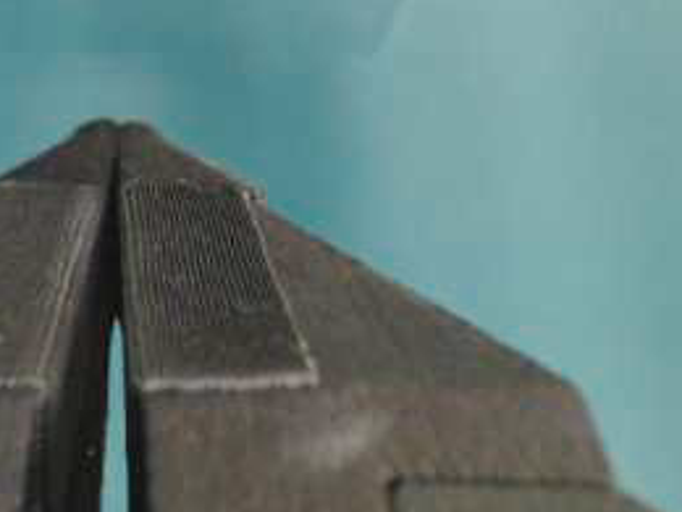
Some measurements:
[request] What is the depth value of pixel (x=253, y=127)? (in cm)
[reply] About 28.1 cm.
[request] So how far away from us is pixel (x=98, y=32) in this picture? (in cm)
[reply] About 28.2 cm.
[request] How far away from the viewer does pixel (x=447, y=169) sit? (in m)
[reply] About 0.282 m.
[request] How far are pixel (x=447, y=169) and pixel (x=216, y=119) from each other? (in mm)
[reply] About 39 mm.
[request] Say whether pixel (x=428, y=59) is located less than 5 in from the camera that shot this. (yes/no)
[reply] No.
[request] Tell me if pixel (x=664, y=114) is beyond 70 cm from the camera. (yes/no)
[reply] No.
